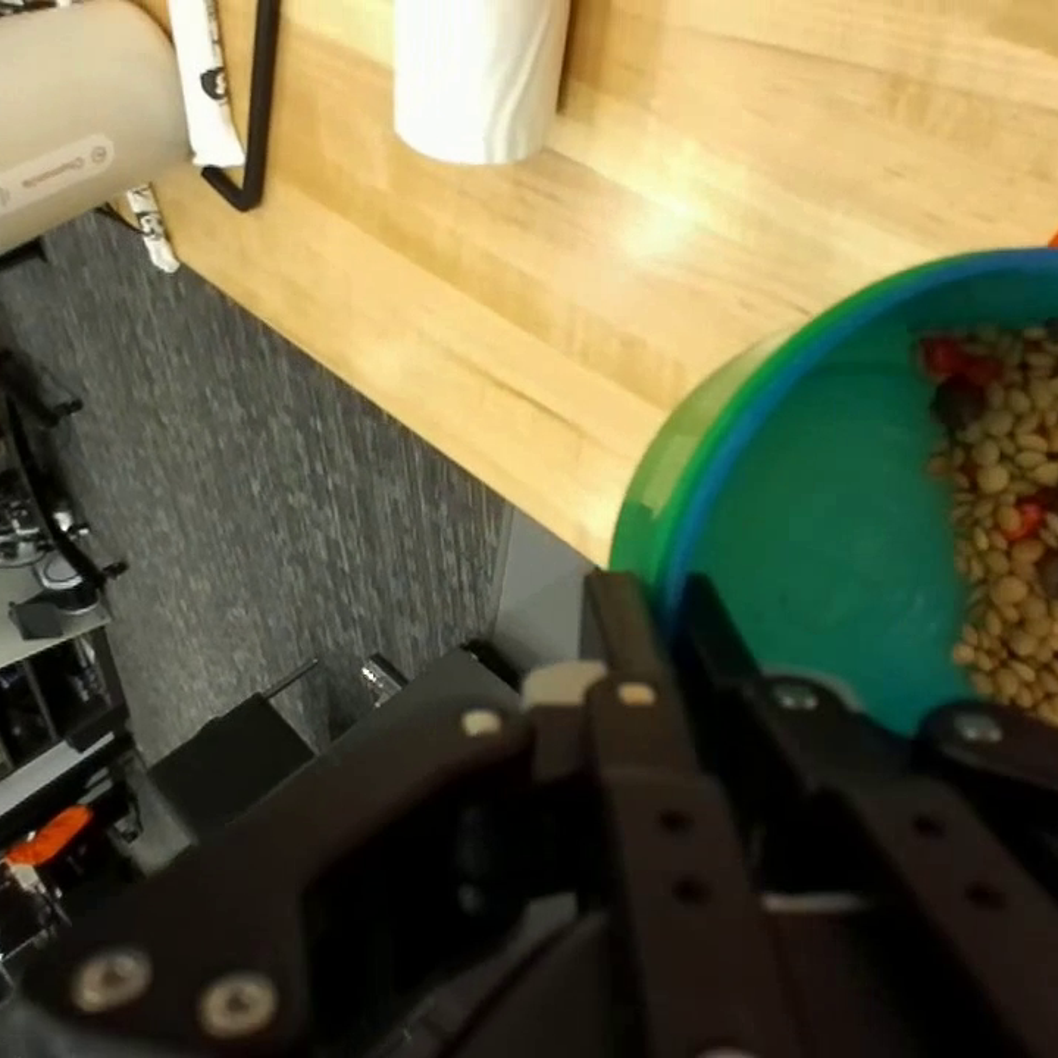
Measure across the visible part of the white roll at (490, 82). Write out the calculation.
Real size ≈ 5.1 cm
Edge pixels: (396, 82), (559, 82)
Size in pixels = 559 − 396 = 163 px
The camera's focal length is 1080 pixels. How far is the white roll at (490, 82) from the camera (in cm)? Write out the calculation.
Distance = focal length × real size / size in pixels = 1080 × 5.1 / 163 = 33.8 cm
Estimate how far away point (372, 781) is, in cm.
10.8
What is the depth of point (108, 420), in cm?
340.3
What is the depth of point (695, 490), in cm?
15.4
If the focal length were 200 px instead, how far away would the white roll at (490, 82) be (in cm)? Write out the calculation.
Distance = focal length × real size / size in pixels = 200 × 5.1 / 163 = 6.3 cm
